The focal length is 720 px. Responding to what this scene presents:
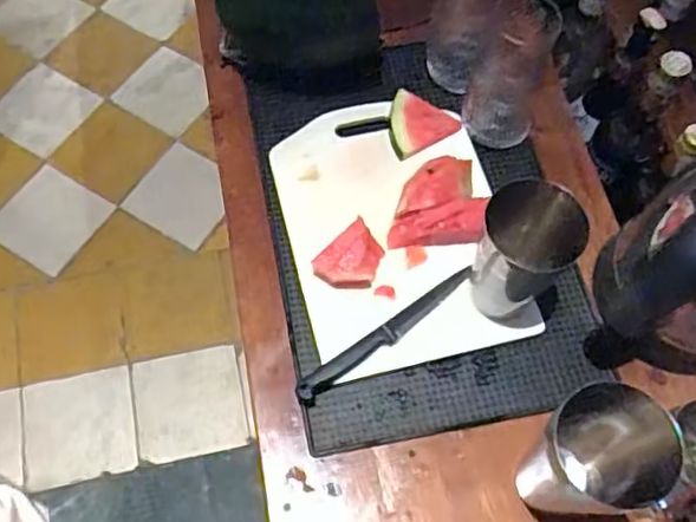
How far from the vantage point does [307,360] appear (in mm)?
652

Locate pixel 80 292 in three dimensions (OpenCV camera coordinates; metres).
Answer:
(-0.506, 0.059, 1.355)

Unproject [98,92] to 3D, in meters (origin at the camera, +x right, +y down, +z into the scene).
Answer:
(-0.560, -0.378, 1.608)

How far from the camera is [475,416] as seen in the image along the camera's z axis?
2.121ft

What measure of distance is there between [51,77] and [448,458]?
4.346 feet

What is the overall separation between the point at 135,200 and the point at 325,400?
97.5 centimetres

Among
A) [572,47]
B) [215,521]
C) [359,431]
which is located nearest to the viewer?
[359,431]

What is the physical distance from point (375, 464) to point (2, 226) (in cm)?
109.0

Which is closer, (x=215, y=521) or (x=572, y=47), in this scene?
(x=572, y=47)

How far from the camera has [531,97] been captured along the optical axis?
75.5cm

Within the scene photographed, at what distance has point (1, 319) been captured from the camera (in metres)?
1.32

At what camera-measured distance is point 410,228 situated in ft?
2.25

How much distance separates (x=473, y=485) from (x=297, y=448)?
157 millimetres

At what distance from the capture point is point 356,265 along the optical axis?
26.20 inches

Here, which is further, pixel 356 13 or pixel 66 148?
pixel 66 148

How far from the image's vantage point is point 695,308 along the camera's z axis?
1.951 feet

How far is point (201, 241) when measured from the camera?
55.00 inches

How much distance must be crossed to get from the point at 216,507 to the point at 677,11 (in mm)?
992

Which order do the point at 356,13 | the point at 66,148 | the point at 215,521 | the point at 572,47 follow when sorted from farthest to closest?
1. the point at 66,148
2. the point at 215,521
3. the point at 572,47
4. the point at 356,13

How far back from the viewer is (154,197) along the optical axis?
4.826 ft

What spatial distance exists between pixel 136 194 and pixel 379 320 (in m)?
0.95

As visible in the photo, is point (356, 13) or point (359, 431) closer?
point (359, 431)

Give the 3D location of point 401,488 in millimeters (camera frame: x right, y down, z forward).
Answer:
(46, 197, 619)
